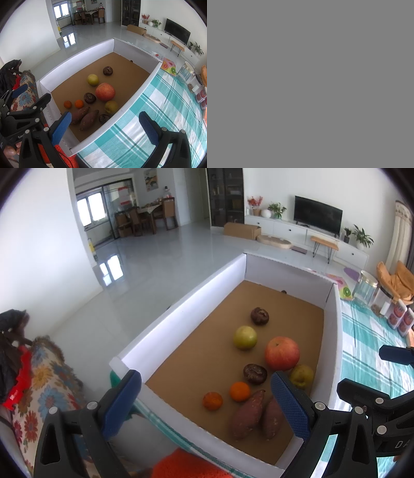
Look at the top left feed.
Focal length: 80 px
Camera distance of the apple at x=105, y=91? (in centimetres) About 25.4 cm.
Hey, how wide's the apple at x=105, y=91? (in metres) About 0.064 m.
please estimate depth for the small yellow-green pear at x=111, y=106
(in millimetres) About 245 mm.
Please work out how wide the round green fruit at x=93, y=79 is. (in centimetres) About 5.0 cm.
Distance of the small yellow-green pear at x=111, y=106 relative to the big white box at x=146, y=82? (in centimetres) About 13.3 cm.
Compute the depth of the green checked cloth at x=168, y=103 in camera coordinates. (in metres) About 0.280 m.
